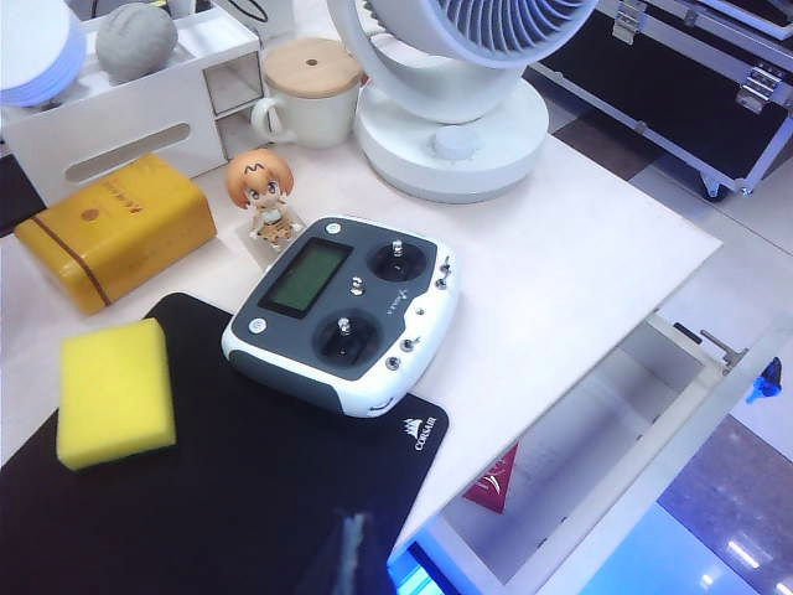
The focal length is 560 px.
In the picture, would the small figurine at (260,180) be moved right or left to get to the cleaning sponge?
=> Left.
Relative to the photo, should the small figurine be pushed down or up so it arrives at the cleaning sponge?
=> Down.
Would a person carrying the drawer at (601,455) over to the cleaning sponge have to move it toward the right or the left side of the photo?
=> Left.
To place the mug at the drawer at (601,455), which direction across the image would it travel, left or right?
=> Right.
